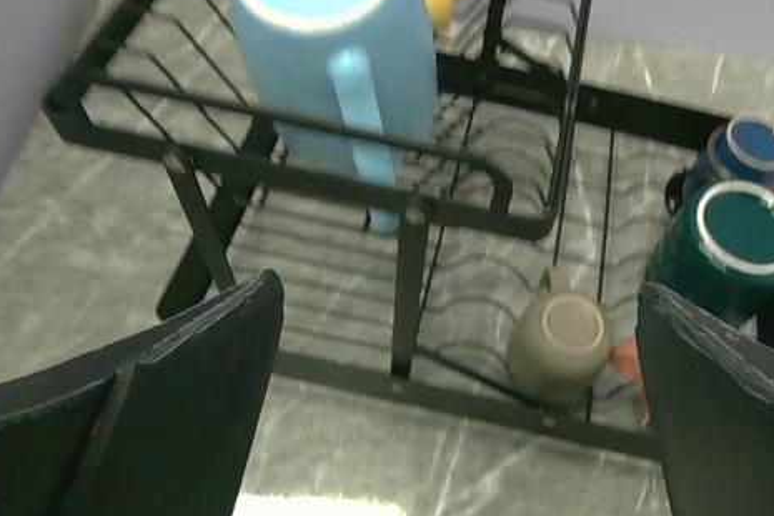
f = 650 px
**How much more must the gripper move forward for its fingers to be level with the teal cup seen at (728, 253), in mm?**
The teal cup seen at (728, 253): 167 millimetres.

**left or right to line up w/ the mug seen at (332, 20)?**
Left!

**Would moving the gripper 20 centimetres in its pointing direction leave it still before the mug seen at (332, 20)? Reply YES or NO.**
NO.

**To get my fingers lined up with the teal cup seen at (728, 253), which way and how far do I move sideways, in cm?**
Estimate: 16 centimetres right.

